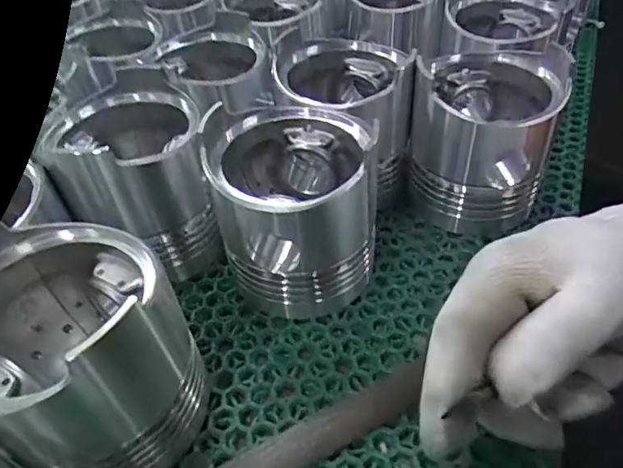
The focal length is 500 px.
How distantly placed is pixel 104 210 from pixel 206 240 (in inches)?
2.34

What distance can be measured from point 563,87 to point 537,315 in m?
0.152

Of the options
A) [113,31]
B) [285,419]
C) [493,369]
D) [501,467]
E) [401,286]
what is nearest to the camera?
[493,369]

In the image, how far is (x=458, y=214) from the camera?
0.302 meters

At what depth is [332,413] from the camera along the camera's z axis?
0.758 ft

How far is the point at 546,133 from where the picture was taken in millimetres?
259

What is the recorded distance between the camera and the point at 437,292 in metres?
0.284

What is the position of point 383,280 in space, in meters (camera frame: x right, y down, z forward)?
(0.043, 0.028, 0.293)

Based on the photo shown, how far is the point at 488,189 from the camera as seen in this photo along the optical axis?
284 millimetres

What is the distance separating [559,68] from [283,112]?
15.5 centimetres

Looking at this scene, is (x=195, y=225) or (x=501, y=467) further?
(x=195, y=225)

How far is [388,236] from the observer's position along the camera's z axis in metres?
0.318

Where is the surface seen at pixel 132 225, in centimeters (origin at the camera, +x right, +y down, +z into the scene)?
(-9.7, -0.5, 27.7)

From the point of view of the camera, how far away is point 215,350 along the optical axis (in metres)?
0.264

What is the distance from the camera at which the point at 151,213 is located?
28.0cm

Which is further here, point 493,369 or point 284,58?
point 284,58

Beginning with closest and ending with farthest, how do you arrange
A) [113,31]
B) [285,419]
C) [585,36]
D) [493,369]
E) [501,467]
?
[493,369], [501,467], [285,419], [113,31], [585,36]

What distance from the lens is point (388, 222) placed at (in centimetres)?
32.6

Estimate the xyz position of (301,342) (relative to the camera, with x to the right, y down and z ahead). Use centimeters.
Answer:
(-0.5, 5.7, 26.5)

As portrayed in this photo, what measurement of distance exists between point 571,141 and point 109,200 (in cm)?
32.8

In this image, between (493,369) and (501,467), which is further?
(501,467)

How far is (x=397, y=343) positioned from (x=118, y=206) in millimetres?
163

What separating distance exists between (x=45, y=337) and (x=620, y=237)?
252mm
